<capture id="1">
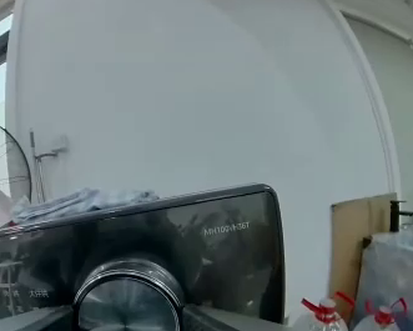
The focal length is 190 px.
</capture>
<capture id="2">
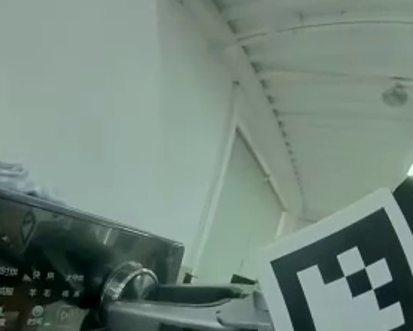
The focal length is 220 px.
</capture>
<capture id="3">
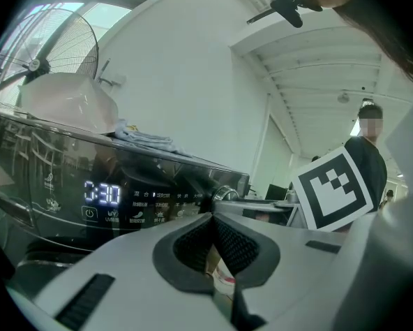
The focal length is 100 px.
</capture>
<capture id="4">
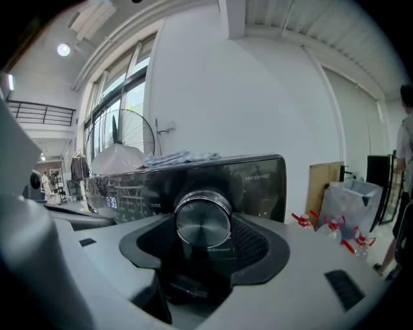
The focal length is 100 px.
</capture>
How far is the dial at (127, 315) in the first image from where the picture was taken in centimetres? about 7 centimetres
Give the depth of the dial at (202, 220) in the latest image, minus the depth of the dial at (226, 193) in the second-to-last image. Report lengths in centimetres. -9 centimetres
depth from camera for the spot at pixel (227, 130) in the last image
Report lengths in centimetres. about 82 centimetres
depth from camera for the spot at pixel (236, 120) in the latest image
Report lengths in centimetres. about 80 centimetres
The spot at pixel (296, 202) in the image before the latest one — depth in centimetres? about 8 centimetres
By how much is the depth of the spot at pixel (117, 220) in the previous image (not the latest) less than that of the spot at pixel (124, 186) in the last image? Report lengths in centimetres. 4 centimetres
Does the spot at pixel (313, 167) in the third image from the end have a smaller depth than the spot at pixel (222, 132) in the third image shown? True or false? false
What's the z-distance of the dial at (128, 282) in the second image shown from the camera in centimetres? about 15 centimetres
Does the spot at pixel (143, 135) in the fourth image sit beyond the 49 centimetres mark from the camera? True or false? true
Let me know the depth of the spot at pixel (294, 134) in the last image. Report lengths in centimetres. about 71 centimetres
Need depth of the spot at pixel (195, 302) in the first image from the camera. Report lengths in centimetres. about 10 centimetres
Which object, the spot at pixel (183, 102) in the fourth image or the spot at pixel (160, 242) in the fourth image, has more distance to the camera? the spot at pixel (183, 102) in the fourth image
